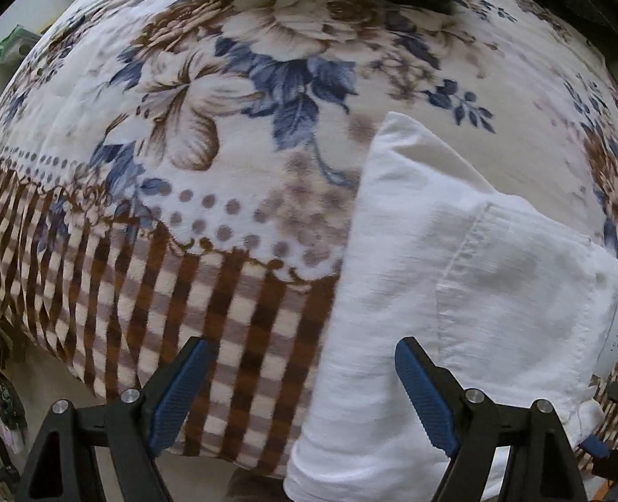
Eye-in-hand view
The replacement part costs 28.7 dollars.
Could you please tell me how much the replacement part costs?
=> 28.7 dollars
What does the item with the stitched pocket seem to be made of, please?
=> It seems to be made of fabric.
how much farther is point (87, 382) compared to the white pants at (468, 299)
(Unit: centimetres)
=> 2.9
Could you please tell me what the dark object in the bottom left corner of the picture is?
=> It appears to be a black gripper finger with a blue pad.
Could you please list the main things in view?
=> Patterned bedding, white garment, black gripper fingers
